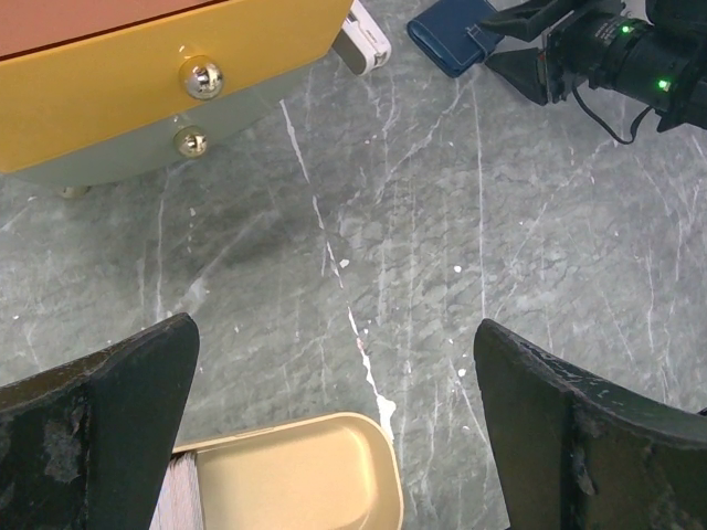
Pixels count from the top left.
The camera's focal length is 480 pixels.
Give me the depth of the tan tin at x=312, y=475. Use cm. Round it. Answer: around 35 cm
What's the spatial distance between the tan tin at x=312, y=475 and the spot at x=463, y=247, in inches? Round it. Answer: around 10 in
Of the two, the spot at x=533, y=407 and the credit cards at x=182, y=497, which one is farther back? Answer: the credit cards at x=182, y=497
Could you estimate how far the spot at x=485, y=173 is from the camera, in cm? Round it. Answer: around 49 cm
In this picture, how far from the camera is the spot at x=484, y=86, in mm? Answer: around 521 mm
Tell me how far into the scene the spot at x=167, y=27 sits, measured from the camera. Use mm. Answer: around 218 mm
